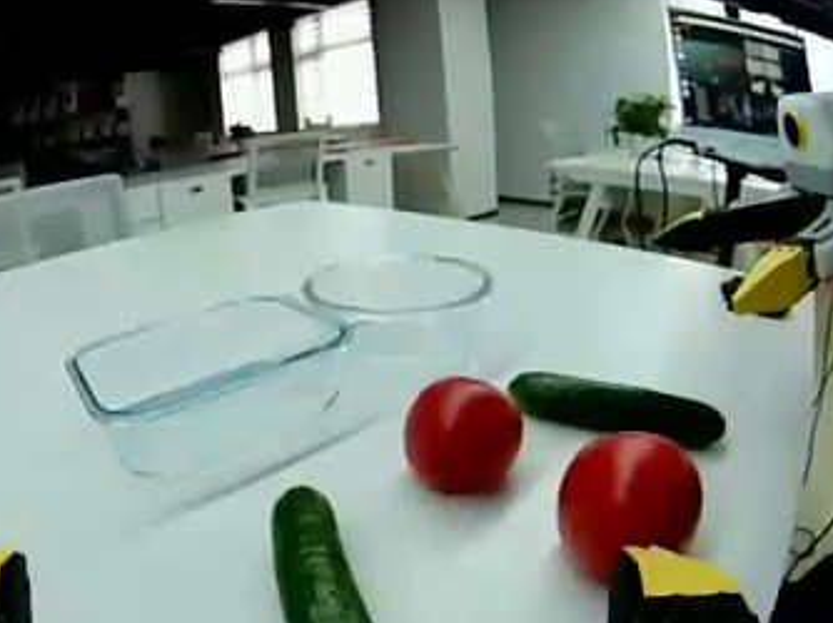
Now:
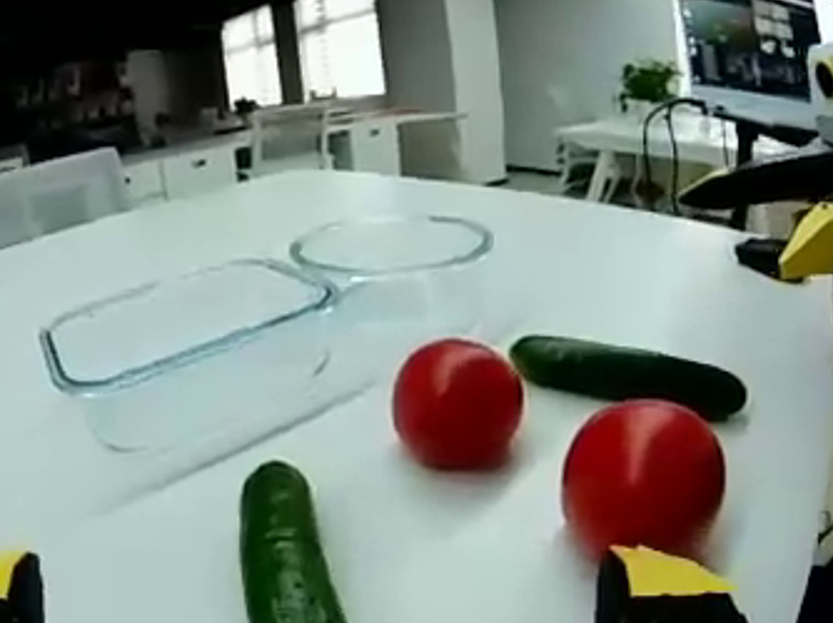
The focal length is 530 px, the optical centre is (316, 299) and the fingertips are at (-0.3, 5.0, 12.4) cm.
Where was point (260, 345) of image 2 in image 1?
[280, 379]
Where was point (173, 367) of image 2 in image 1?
[200, 400]
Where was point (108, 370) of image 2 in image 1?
[133, 398]
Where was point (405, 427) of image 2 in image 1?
[415, 456]
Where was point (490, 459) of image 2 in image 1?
[491, 485]
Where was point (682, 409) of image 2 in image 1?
[663, 440]
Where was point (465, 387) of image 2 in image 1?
[470, 421]
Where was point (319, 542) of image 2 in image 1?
[345, 557]
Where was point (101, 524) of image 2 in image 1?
[127, 542]
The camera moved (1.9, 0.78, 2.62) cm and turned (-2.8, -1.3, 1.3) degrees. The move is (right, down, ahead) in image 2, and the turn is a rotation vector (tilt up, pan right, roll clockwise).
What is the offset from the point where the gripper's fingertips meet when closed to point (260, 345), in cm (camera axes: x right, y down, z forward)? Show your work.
In image 1: (280, 379)
Lens distortion: small
With the camera's turn undone = (280, 379) rotated by (2.8, 1.3, -1.3) degrees = (294, 353)
Shift in x = 294 − 260 = 34 px
Pixels from centre = 294 − 316 = -22 px
Depth = (focal length × move right − pixels from centre × move ahead) / shift = (530 × 1.9 − (-22) × 2.62) / 34 = (1007 − (-57.64)) / 34 = 1064.64 / 34 = 31.3 cm
Right of the camera = (x − centre x) × depth / focal length = (260 − 316) × 31.3 / 530 = -3.3 cm
Down from the camera = (y − centre y) × depth / focal length = (345 − 299) × 31.3 / 530 = 2.7 cm
From the fingertips = (right, down, depth) − fingertips = (-3.3, 2.7, 31.3) − (-0.3, 5.0, 12.4) = (-3.0, -2.3, 18.9) cm
If I closed now, would that point be between the fingertips? no
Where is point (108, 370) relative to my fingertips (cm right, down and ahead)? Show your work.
In image 1: (133, 398)
Lens distortion: small
With the camera's turn undone = (133, 398) rotated by (2.8, 1.3, -1.3) degrees = (150, 375)
Shift in x = 150 − 108 = 42 px
Pixels from centre = 150 − 316 = -166 px
Depth = (focal length × move right − pixels from centre × move ahead) / shift = (530 × 1.9 − (-166) × 2.62) / 42 = (1007 − (-434.92)) / 42 = 1441.92 / 42 = 34.3 cm
Right of the camera ≈ -14.3 cm
Down from the camera ≈ 4.9 cm
From the fingertips = (right, down, depth) − fingertips = (-14.3, 4.9, 34.3) − (-0.3, 5.0, 12.4) = (-14.0, -0.1, 21.9) cm
If I closed now, would that point be between the fingertips? no
